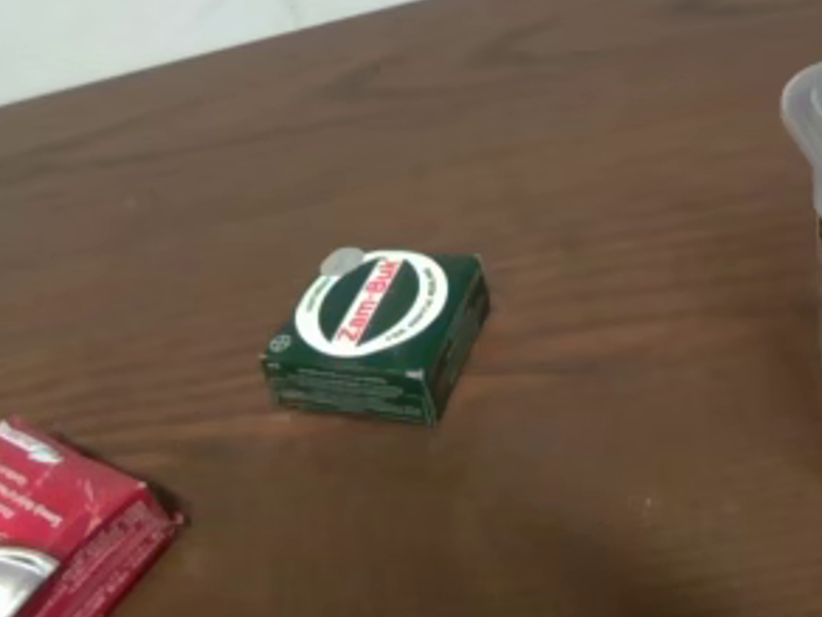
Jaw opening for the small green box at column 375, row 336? 0.067 meters
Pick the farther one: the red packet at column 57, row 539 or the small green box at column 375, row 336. The small green box
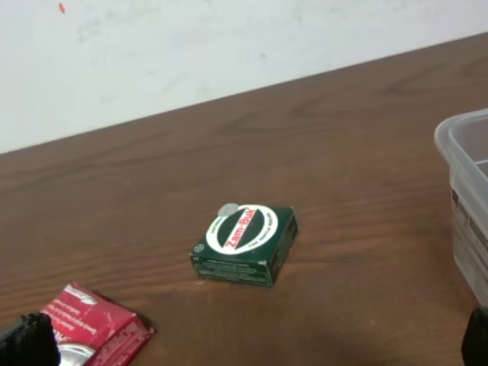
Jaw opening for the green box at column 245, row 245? 0.066 meters
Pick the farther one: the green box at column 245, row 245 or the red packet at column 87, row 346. The green box
